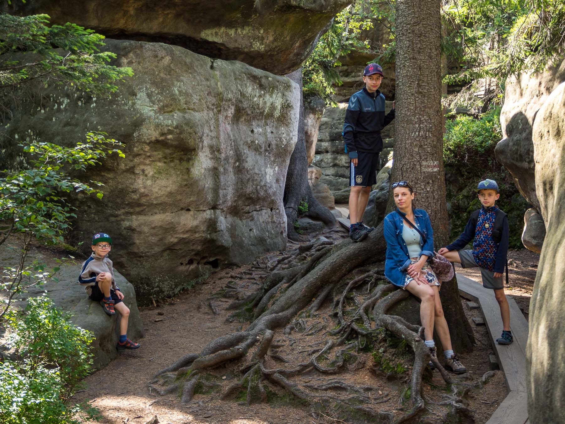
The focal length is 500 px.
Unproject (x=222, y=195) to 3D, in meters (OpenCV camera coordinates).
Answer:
(-1.10, -0.31, 9.19)

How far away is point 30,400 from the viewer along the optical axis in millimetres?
3221

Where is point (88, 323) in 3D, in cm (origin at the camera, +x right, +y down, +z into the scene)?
(-227, 131, 584)

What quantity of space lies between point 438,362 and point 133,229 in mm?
5066

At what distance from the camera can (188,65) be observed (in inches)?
327

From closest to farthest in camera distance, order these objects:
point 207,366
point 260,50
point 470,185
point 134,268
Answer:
1. point 207,366
2. point 134,268
3. point 260,50
4. point 470,185

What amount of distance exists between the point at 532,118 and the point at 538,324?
548 centimetres

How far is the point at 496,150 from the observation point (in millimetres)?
8266

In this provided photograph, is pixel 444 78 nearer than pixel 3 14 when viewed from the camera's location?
No

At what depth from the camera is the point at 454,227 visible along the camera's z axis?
1187 centimetres

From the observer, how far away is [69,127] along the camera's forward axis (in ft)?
24.7

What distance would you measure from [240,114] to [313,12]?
7.59ft

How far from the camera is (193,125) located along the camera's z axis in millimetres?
8109

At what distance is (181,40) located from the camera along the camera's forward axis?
9.02 metres

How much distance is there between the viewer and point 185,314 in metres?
7.97

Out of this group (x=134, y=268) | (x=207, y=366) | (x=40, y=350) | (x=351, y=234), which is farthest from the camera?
(x=134, y=268)

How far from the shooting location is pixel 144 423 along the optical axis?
4402 mm

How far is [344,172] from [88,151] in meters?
21.1

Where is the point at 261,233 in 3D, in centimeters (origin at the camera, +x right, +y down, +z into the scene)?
(-45, 45, 1057)

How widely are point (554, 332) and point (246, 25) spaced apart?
26.4 ft

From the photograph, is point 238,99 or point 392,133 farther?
point 392,133

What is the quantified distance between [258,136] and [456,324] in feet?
19.1

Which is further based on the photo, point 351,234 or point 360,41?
point 360,41
